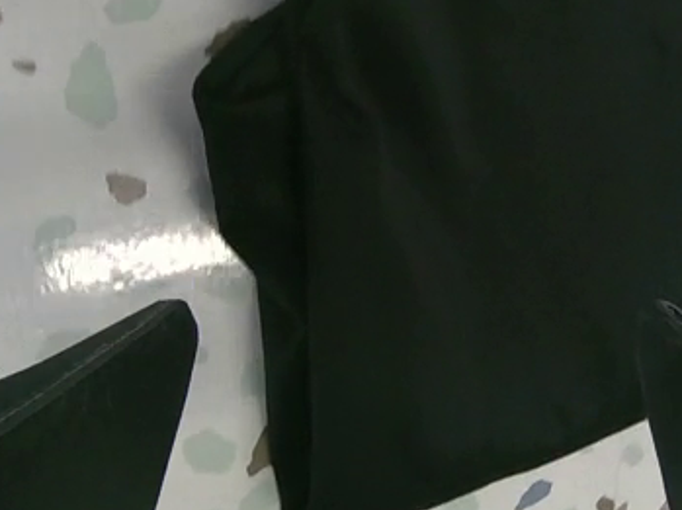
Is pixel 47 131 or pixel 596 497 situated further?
pixel 596 497

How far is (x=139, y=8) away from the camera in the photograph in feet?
0.677

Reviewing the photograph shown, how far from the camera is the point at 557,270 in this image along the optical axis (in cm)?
26.0

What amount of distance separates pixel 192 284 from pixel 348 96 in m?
0.077

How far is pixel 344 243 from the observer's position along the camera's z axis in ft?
0.709

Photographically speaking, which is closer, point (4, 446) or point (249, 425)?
point (4, 446)

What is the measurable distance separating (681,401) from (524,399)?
0.160m

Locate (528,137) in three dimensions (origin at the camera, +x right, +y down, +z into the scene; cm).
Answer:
(6.0, -3.7, 23.5)

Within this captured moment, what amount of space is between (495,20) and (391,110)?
1.68 inches

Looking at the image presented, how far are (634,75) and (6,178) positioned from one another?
0.196 meters

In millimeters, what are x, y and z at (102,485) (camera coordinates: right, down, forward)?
(-33, 33, 117)

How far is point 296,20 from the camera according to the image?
7.64 inches

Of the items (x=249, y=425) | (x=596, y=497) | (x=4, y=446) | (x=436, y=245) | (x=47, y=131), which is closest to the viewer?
(x=4, y=446)

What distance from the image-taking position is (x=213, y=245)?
0.774 feet

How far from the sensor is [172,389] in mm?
146

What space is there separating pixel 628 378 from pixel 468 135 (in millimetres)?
135

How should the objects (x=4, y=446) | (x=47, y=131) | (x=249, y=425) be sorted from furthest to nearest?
1. (x=249, y=425)
2. (x=47, y=131)
3. (x=4, y=446)

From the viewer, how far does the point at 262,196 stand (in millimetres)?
210

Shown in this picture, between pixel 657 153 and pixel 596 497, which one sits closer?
pixel 657 153

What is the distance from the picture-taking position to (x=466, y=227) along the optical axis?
0.236 m

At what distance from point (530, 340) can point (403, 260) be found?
6.8 centimetres

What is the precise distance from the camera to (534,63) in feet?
0.746

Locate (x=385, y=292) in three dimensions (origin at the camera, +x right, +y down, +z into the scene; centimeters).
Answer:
(1.4, 1.1, 23.0)
